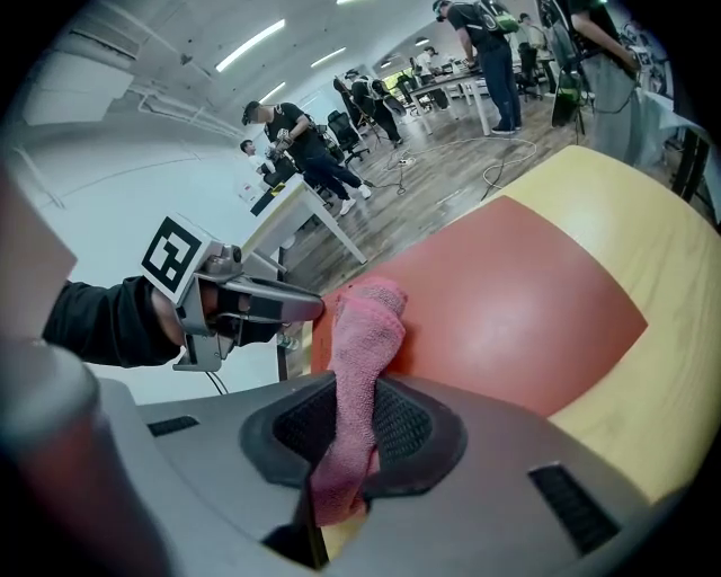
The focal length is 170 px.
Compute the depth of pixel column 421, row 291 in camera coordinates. I'd estimate 5.4 inches.
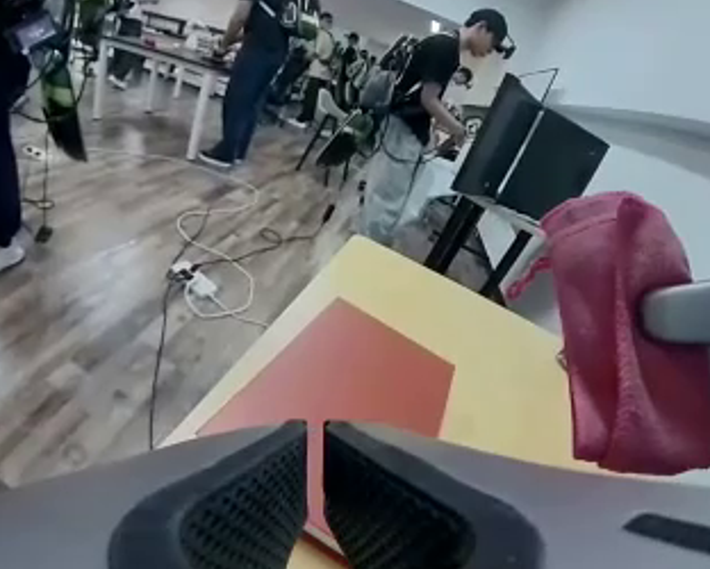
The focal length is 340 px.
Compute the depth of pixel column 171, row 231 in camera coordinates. I'd estimate 63.1 inches.
